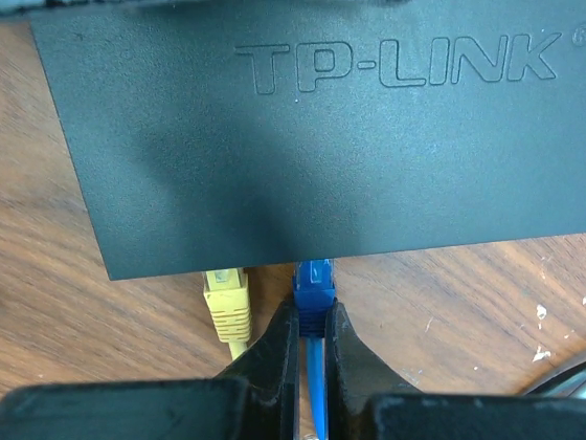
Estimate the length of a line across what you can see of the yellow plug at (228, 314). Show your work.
Real size ~ 1.2 cm
Edge pixels: (211, 316), (250, 312)
Size in pixels = sqrt((250 - 211)**2 + (316 - 312)**2) = 39 px
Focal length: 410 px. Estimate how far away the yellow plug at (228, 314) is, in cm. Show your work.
Distance from the camera = focal length * real size / size in pixels = 410 * 1.2 / 39 = 12.6 cm
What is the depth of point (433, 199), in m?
0.110
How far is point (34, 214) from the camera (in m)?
0.122
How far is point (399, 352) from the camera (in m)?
0.168
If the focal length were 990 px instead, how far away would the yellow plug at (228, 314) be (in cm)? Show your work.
Distance from the camera = focal length * real size / size in pixels = 990 * 1.2 / 39 = 30.5 cm
